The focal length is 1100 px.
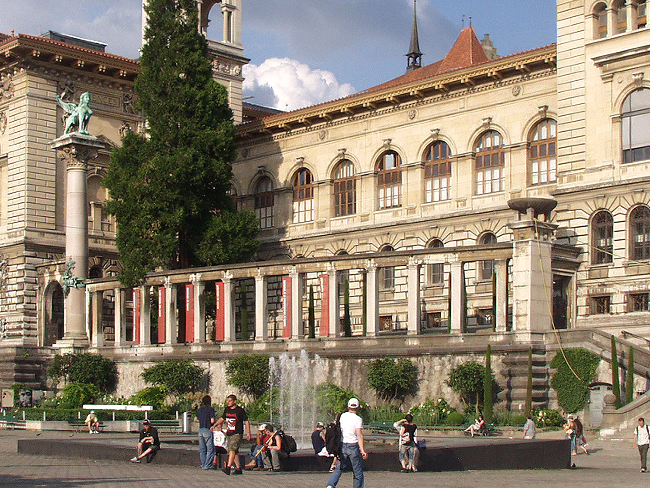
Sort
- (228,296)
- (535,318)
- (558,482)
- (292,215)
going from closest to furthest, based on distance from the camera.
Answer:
(558,482) → (535,318) → (228,296) → (292,215)

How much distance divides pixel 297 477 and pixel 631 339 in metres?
20.4

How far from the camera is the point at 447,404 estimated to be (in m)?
37.3

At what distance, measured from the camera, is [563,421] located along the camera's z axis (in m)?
35.1

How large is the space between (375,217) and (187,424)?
19143 millimetres

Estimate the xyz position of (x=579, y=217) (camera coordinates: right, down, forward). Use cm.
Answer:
(974, -102, 4238)

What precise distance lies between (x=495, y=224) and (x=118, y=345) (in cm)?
1766

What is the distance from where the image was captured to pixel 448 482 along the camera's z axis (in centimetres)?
2085

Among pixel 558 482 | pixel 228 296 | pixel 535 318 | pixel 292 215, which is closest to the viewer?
pixel 558 482

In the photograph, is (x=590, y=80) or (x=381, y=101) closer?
(x=590, y=80)

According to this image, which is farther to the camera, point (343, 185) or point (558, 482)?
point (343, 185)

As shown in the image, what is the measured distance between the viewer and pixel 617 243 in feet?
135

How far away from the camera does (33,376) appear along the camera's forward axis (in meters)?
51.2

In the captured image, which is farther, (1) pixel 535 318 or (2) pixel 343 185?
(2) pixel 343 185

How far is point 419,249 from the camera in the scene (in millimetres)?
42253

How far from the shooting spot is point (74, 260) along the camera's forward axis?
50.2 meters

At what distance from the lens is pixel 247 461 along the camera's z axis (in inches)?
903

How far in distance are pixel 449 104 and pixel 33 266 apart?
21143 mm

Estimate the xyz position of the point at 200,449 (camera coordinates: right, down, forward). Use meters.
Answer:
(-2.56, 4.23, 22.81)

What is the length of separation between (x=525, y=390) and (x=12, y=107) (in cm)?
3030

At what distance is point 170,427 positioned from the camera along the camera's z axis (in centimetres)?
3755

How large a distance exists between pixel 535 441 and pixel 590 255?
17983 millimetres

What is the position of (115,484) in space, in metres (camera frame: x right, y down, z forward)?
(-3.46, 3.97, 18.26)
